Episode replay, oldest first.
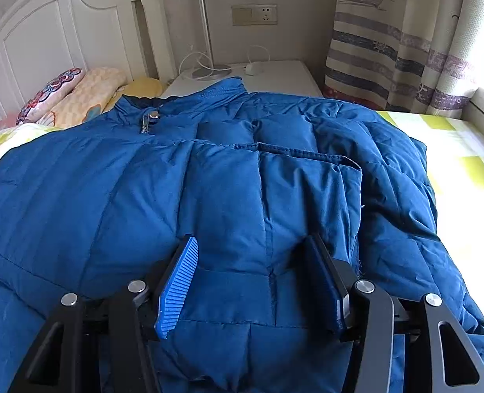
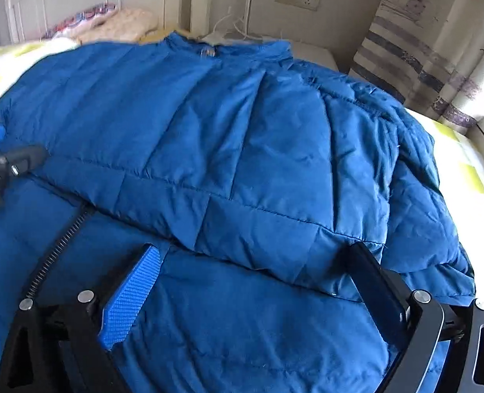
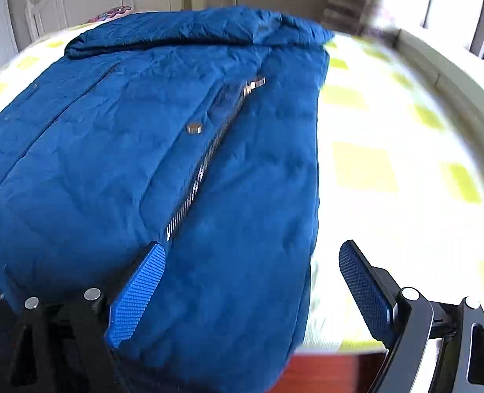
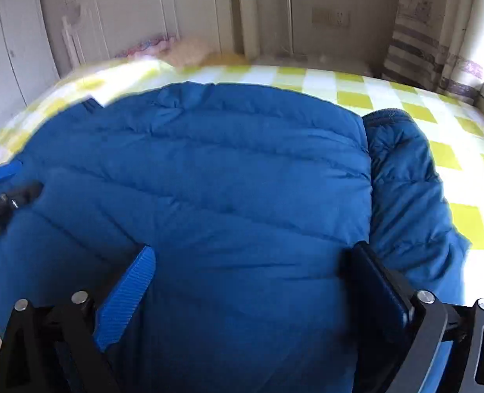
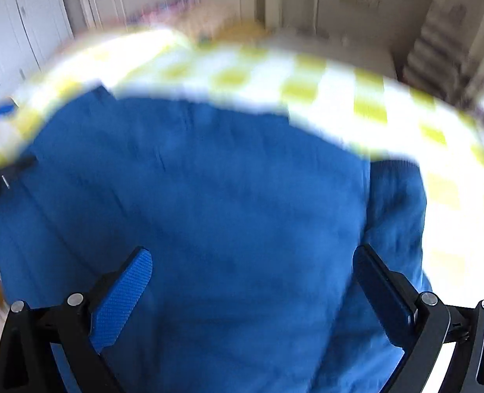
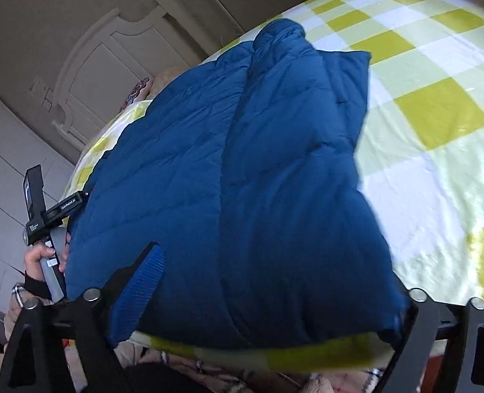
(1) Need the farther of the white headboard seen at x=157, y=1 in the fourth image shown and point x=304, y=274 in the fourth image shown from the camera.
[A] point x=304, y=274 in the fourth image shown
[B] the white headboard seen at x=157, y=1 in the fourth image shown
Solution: B
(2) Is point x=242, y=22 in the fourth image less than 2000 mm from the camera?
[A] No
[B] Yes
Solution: B
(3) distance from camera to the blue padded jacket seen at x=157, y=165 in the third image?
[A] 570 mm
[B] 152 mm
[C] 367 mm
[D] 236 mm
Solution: B
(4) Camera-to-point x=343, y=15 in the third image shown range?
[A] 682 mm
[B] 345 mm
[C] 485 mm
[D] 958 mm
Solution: A
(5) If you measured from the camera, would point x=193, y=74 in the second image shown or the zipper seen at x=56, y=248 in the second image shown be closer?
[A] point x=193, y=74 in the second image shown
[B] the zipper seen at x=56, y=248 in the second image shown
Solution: B
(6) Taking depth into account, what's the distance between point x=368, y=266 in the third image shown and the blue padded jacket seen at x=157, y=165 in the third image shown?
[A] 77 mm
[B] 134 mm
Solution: B
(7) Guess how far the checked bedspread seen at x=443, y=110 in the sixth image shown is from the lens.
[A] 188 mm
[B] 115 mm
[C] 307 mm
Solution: B
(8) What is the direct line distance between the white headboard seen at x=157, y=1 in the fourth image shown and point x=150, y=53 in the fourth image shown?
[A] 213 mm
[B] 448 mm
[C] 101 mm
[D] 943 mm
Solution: B
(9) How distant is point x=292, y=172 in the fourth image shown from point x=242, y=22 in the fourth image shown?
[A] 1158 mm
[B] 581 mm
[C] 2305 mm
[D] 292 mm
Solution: A
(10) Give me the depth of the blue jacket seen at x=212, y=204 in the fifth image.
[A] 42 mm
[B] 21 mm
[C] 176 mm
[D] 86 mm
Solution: C
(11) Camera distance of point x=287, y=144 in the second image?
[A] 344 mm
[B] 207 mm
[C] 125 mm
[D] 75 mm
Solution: C
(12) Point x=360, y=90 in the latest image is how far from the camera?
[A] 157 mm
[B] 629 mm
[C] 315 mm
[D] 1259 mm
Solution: A
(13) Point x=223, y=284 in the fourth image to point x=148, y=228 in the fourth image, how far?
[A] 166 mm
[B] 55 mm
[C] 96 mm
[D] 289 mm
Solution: B
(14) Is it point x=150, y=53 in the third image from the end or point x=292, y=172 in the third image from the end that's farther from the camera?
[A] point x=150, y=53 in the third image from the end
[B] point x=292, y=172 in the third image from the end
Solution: A
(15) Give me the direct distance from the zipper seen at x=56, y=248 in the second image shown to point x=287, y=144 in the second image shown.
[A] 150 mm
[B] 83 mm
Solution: A
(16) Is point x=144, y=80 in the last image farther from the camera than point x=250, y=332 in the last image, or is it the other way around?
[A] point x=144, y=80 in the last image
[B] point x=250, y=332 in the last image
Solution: A
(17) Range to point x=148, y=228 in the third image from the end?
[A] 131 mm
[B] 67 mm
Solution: A
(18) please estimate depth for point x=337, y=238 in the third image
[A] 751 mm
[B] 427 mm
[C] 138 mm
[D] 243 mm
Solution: C
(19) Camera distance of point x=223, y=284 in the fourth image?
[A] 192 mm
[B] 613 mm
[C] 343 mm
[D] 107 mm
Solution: D
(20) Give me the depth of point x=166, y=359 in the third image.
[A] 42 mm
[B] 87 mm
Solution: B
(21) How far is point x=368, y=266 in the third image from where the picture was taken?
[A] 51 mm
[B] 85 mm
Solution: B
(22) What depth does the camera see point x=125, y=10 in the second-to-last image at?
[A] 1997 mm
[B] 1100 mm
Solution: B
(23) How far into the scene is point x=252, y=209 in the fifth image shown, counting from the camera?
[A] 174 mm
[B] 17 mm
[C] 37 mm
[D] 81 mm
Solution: A
